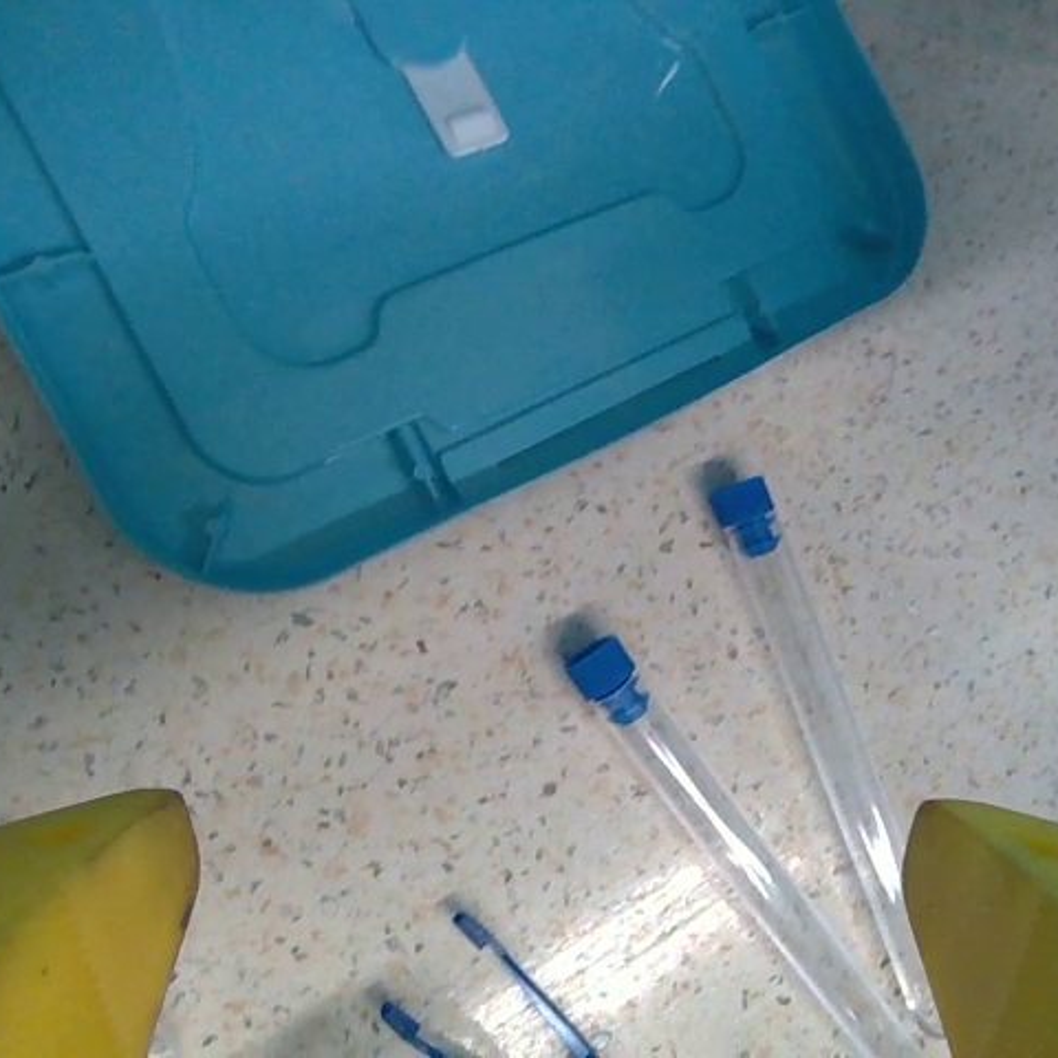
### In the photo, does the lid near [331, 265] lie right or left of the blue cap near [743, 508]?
Left.

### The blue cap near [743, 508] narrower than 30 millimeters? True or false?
True.

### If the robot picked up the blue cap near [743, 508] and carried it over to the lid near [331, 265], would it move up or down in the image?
Up.

